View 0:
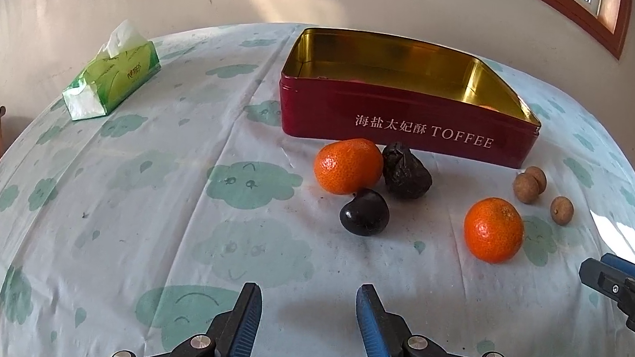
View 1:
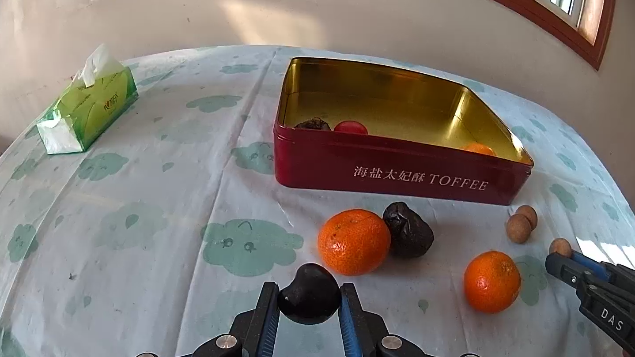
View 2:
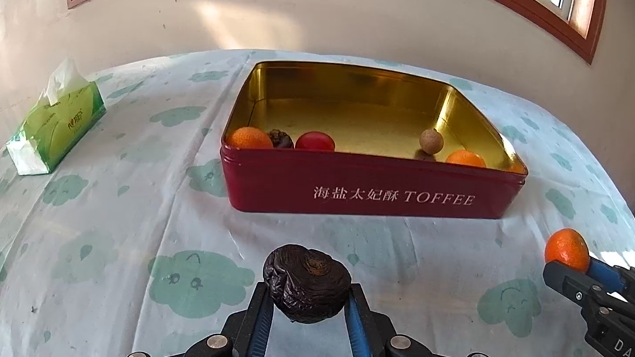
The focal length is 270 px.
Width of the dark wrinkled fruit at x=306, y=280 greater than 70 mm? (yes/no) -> No
